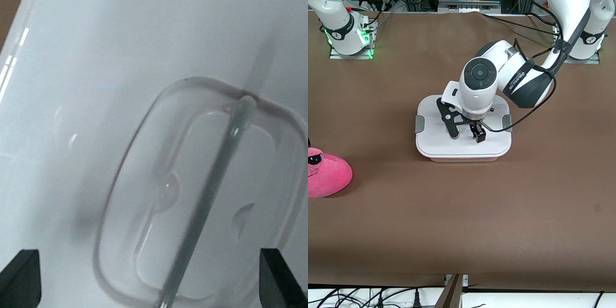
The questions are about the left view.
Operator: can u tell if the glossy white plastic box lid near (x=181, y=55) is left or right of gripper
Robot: right
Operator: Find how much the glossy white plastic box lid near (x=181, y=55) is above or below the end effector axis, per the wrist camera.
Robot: 9.1 cm up
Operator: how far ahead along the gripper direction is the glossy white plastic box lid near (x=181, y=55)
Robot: 2.9 cm
